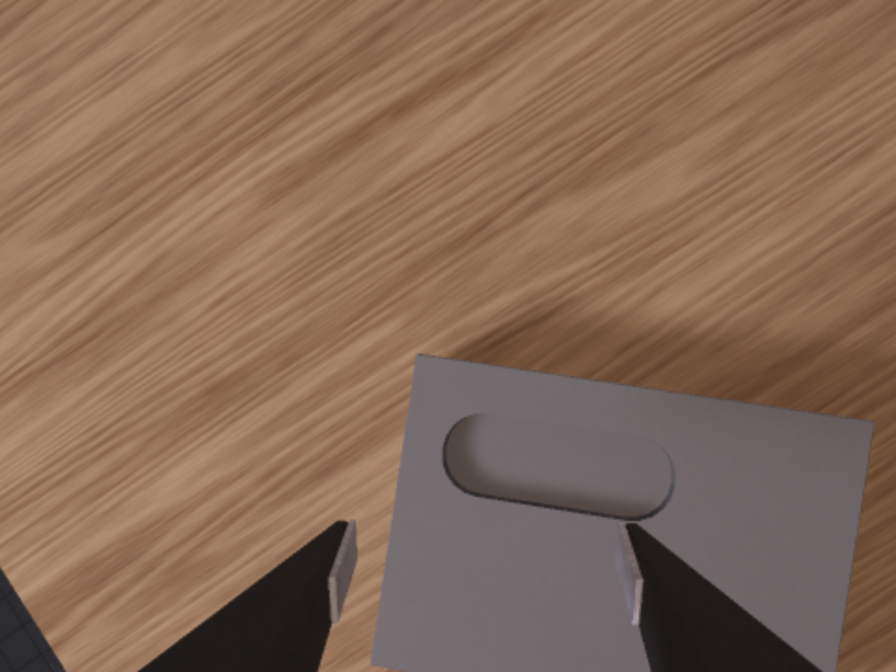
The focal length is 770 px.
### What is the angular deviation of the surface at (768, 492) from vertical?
around 90°

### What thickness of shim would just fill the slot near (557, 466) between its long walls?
around 2.7 cm

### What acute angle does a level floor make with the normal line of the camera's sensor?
around 81°

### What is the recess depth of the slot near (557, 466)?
around 0.8 cm

